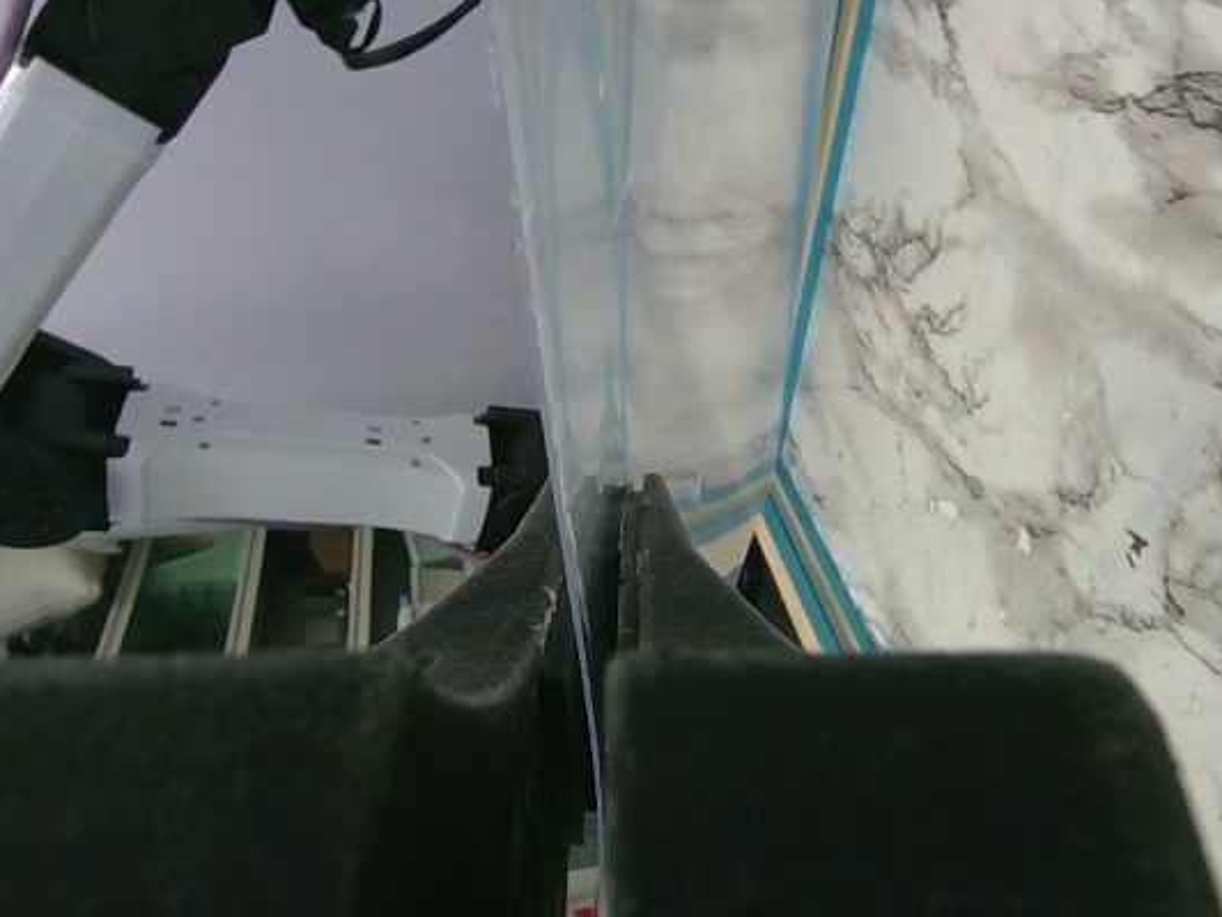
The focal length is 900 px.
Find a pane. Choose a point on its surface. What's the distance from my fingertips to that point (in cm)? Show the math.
Where the fingertips would meet: at (626, 490), depth: about 14.9 cm
Pane: at (191, 573), depth: about 266.8 cm
Forward = object depth - fingertip depth = 266.8 - 14.9 = 251.9 cm
Right of the fingertips: about -139.8 cm
Down from the fingertips: about 58.2 cm
Distance = sqrt(forward^2 + right^2 + down^2) = sqrt(251.9^2 + (-139.8)^2 + 58.2^2) = 293.9 cm
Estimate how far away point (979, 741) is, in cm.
3.3
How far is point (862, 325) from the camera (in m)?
0.364
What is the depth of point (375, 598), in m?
2.645
